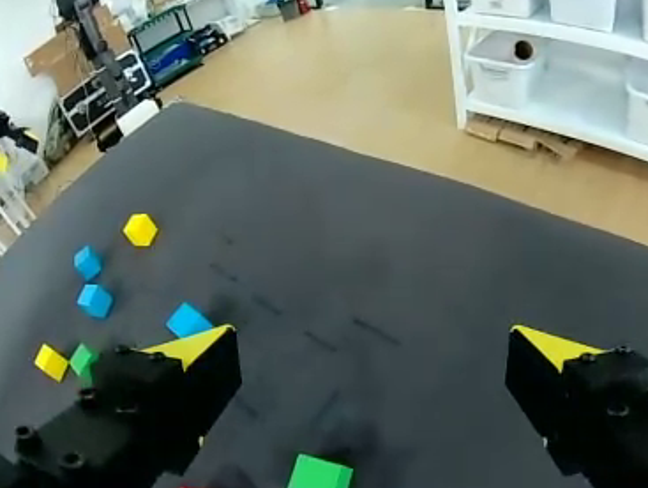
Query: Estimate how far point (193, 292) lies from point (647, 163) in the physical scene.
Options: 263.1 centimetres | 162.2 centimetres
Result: 162.2 centimetres
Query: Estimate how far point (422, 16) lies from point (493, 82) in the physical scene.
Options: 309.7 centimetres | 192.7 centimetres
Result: 192.7 centimetres
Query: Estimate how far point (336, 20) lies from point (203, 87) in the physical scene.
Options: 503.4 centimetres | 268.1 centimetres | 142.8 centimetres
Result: 142.8 centimetres
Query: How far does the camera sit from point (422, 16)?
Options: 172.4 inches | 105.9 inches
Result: 105.9 inches
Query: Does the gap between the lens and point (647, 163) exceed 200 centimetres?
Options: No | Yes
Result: No
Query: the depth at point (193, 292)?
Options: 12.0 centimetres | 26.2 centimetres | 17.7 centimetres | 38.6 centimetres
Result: 38.6 centimetres
